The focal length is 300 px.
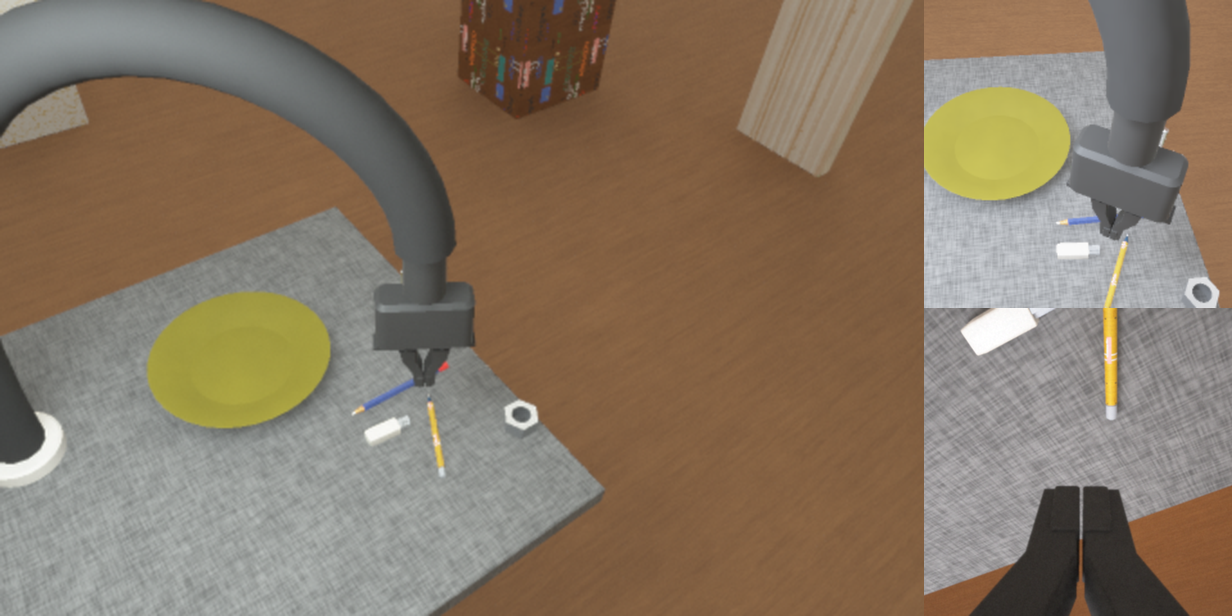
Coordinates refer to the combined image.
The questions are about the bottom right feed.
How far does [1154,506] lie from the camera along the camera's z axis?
0.918 feet

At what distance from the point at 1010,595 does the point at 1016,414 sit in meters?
0.175

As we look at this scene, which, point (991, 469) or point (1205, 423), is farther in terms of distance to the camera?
point (991, 469)

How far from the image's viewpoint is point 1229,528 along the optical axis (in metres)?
1.354

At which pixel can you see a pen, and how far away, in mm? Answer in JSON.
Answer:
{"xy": [1110, 360], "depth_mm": 185}

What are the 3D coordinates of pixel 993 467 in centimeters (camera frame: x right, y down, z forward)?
(-7.1, 0.5, 25.2)

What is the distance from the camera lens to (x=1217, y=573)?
1.592m

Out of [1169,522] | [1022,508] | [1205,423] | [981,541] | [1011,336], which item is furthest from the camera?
[1169,522]

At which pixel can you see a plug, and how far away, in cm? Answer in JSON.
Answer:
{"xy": [1000, 326], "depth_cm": 16.7}

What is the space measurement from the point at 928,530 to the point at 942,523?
21mm

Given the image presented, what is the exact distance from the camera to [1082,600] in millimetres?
1805

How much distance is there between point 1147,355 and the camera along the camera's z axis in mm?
191

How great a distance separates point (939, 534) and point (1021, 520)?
0.091 m

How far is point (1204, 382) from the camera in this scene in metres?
0.202

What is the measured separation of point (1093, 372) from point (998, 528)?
0.187 m

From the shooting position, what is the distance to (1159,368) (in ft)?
0.643

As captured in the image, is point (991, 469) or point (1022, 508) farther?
point (1022, 508)

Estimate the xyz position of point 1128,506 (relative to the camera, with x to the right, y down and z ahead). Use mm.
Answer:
(47, 41, 281)

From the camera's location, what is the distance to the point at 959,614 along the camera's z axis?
1943 millimetres
